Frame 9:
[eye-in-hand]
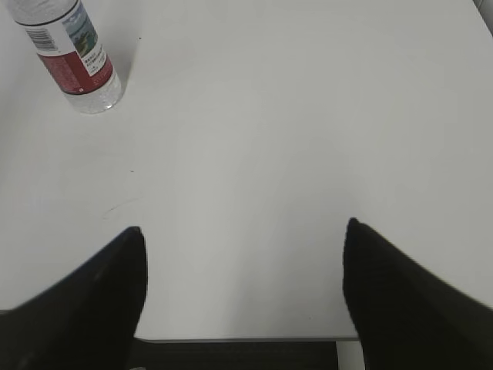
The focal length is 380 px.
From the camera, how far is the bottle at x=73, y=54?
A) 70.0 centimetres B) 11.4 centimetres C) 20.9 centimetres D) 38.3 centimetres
D
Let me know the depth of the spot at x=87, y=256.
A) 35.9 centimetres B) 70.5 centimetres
A
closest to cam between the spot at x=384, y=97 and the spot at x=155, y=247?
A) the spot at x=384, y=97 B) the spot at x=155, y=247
B
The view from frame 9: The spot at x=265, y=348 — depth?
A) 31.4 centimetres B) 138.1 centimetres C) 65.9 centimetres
A
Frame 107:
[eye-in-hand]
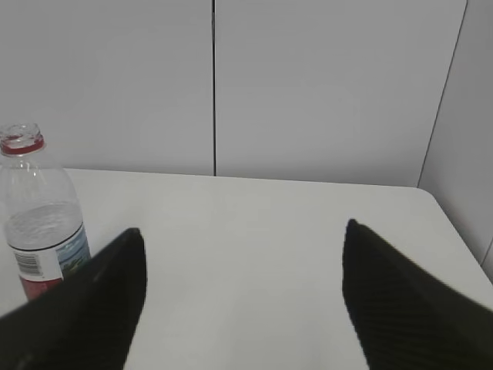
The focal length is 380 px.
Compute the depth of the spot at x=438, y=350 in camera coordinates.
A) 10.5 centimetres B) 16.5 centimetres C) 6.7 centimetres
C
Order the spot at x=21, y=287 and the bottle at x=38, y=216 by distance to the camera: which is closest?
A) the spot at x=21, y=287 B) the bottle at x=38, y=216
B
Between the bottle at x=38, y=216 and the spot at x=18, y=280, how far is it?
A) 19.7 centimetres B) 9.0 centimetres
A
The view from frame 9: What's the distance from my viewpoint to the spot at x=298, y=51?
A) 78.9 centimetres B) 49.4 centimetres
B
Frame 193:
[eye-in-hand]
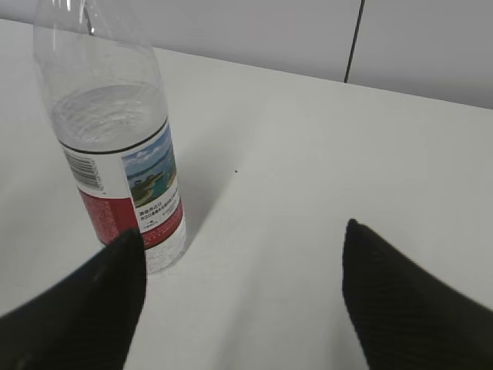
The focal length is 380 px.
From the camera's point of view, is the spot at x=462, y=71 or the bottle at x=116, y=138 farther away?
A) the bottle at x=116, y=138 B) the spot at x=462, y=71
B
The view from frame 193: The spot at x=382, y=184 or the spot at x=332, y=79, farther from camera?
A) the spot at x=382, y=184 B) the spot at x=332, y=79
B
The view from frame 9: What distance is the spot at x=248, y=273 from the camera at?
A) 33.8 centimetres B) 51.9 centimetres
A
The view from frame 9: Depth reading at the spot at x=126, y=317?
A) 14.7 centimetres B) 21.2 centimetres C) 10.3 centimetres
C
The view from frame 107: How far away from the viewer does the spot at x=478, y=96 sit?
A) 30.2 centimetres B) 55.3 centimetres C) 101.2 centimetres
B
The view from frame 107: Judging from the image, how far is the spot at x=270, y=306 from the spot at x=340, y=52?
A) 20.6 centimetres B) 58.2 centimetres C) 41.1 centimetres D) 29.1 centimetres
C
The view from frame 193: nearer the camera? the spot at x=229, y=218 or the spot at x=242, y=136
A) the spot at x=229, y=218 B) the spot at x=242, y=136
A
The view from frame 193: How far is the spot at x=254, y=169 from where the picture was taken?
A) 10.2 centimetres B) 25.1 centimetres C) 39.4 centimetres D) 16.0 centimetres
C
